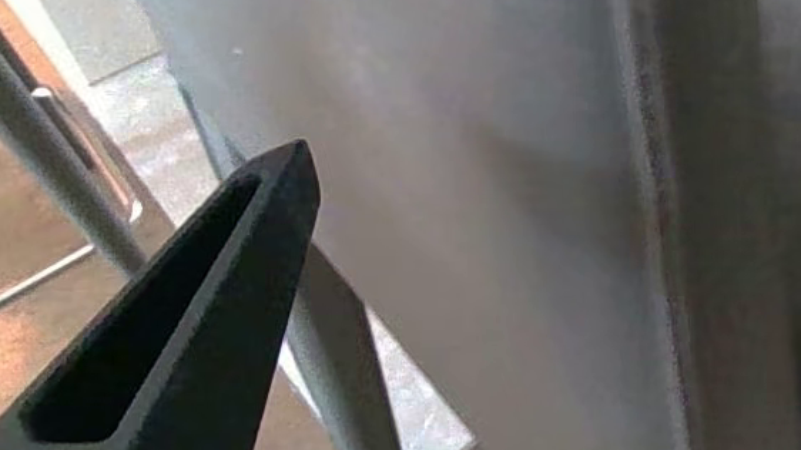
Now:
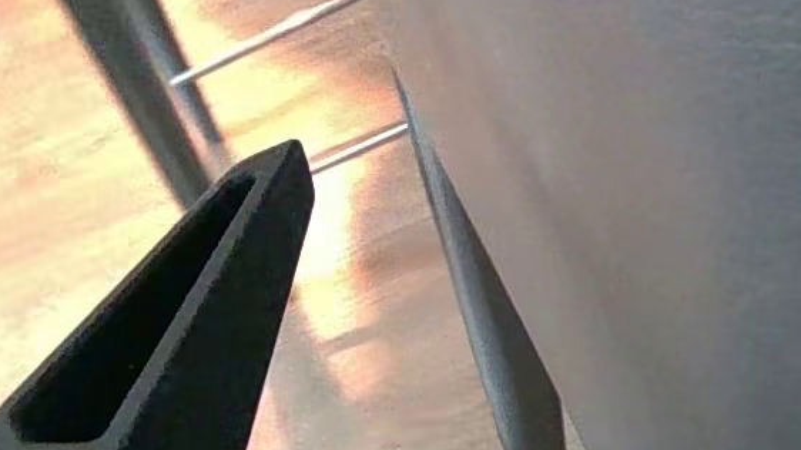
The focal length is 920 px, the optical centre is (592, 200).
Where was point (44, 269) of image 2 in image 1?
out of view
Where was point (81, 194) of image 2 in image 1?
out of view
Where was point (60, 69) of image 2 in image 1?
out of view
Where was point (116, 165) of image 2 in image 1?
out of view
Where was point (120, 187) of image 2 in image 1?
out of view
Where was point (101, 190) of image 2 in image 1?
out of view
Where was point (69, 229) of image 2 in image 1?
out of view
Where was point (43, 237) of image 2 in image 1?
out of view
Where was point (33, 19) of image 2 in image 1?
out of view
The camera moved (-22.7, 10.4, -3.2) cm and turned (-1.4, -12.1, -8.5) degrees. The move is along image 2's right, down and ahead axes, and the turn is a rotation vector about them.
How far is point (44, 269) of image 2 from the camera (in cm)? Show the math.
Match in image 1: out of view, so can't triangulate
Depth ≈ 116.9 cm
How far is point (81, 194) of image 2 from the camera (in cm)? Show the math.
Match in image 1: out of view, so can't triangulate
Depth ≈ 125.8 cm
